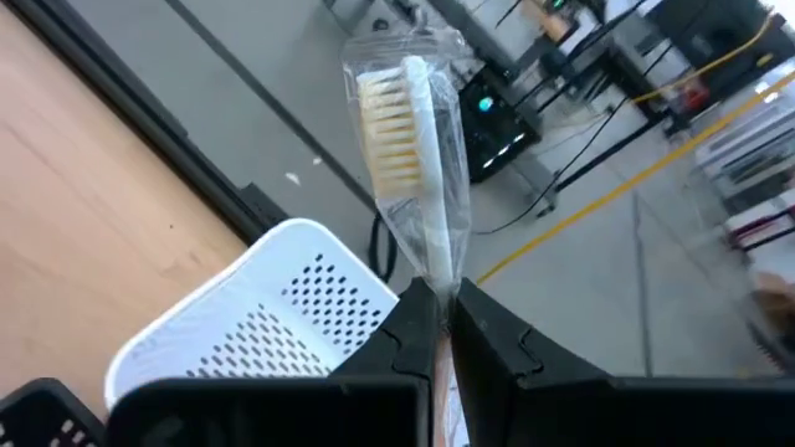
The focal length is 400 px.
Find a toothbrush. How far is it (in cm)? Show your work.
Pixel: (395, 104)
Endpoints: (374, 187), (443, 178)
Apparent size = sqrt((443 - 374)**2 + (187 - 178)**2) = 70 px
True size ~ 1.5 cm
Distance from the camera = focal length * true size / apparent size = 400 * 1.5 / 70 = 8.6 cm
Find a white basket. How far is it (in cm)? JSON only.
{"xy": [288, 311], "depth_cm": 30.0}
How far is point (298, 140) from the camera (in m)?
1.706
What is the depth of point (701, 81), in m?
1.965
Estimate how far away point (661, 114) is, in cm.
224.7
